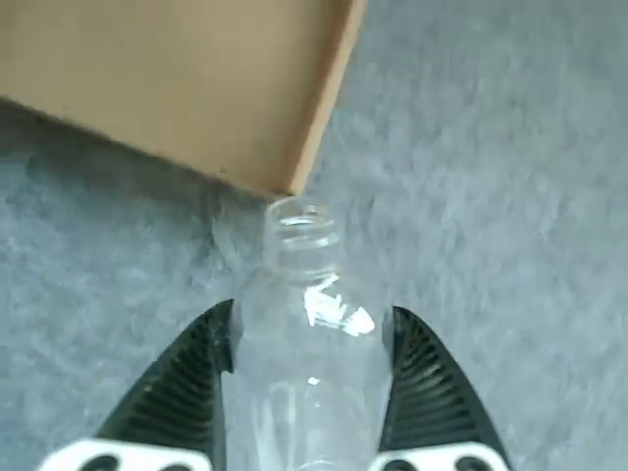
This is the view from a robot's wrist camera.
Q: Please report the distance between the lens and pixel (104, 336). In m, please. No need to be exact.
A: 0.21 meters
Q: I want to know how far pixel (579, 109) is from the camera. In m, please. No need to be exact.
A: 0.27 meters
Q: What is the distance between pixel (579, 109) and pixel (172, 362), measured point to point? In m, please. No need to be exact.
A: 0.27 meters
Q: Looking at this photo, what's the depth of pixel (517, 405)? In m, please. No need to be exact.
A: 0.26 meters
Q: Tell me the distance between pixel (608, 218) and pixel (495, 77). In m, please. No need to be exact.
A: 0.11 meters
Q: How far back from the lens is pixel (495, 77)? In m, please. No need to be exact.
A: 0.25 meters
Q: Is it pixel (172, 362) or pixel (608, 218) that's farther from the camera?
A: pixel (608, 218)
